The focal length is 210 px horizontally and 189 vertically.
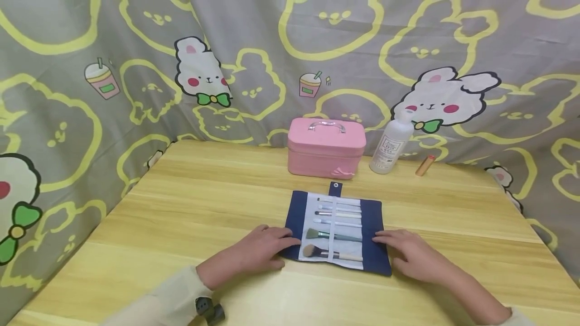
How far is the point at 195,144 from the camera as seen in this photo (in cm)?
71.0

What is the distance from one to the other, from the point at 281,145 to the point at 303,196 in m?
0.220

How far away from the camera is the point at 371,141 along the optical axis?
0.624 metres

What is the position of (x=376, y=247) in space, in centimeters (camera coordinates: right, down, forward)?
(18.2, 19.6, 44.5)

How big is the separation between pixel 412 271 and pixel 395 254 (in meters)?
0.059

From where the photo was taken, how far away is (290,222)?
19.57 inches

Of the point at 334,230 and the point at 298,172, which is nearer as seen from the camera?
the point at 334,230

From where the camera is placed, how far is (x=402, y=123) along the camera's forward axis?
508mm

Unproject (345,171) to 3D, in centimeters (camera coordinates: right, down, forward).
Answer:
(15.0, 2.2, 56.6)

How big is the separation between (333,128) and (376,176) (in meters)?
0.211

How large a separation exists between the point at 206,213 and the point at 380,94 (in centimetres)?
53.9

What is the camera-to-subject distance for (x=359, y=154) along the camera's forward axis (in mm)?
525

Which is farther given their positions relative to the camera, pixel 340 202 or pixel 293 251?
pixel 340 202

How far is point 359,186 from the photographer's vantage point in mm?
588

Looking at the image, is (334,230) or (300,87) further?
(300,87)

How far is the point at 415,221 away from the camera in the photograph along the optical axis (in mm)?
499

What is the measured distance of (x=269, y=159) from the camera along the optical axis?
25.61 inches

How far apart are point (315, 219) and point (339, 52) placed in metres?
0.421

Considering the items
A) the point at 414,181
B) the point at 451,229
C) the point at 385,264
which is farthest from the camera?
the point at 414,181

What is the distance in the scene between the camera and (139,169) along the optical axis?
58.4 cm

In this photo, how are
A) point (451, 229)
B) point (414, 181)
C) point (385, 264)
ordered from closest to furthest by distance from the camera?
point (385, 264) < point (451, 229) < point (414, 181)

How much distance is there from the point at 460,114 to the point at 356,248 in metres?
0.444

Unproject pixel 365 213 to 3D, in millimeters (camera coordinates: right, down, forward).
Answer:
(182, 133, 512)
